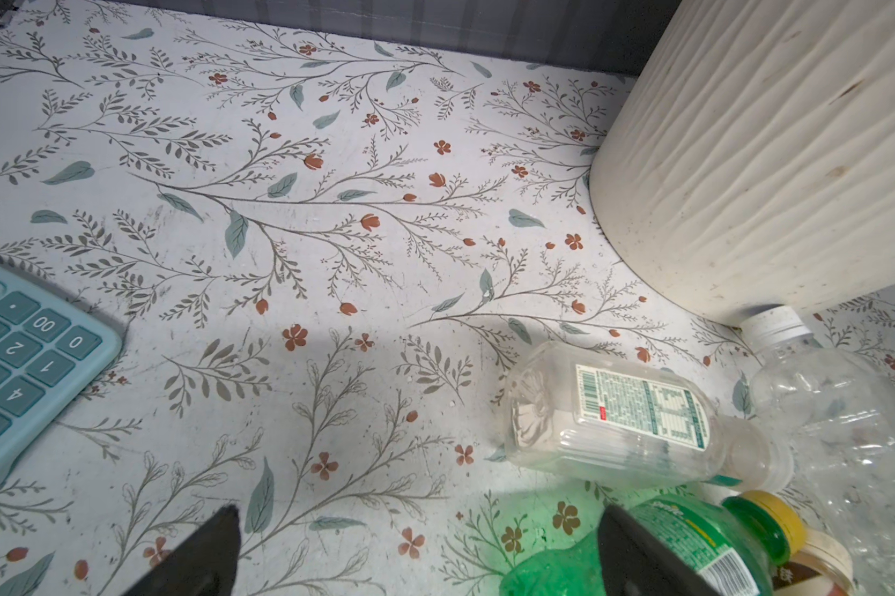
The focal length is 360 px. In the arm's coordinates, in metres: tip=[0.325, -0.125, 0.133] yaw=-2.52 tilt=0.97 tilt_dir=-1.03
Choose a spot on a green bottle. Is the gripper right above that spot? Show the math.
Green bottle: pixel (733, 541)
Spot straight below the gripper: (386, 532)
Error right in the picture ≈ 0.154 m
Error up in the picture ≈ -0.005 m
Picture right, in the arm's axes = (cos(yaw), sin(yaw)) = (cos(-2.52), sin(-2.52)) = (-0.813, -0.582)
Picture up, in the arm's axes = (-sin(yaw), cos(yaw)) = (0.582, -0.813)
Move = error right × picture right + error up × picture up = 0.154 × (-0.813, -0.582) + (-0.005) × (0.582, -0.813) = (-0.128, -0.086) m
New position = tip + move = (0.325, -0.125) + (-0.128, -0.086) = (0.197, -0.211) m
Distance to move = √((-0.128)² + (-0.086)²) = 0.154 m
Lined up (within 0.02 m)? 0.154 ≥ 0.02, so no
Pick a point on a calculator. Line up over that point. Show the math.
Calculator: pixel (4, 351)
Spot straight below the gripper: (386, 532)
Error right in the picture ≈ -0.207 m
Error up in the picture ≈ 0.080 m
Picture right, in the arm's axes = (cos(yaw), sin(yaw)) = (cos(-2.52), sin(-2.52)) = (-0.813, -0.582)
Picture up, in the arm's axes = (-sin(yaw), cos(yaw)) = (0.582, -0.813)
Move = error right × picture right + error up × picture up = -0.207 × (-0.813, -0.582) + 0.080 × (0.582, -0.813) = (0.215, 0.055) m
New position = tip + move = (0.325, -0.125) + (0.215, 0.055) = (0.540, -0.070) m
Distance to move = √(0.215² + 0.055²) = 0.222 m
Lined up to begin with (within 0.02 m)? 0.222 ≥ 0.02, so no
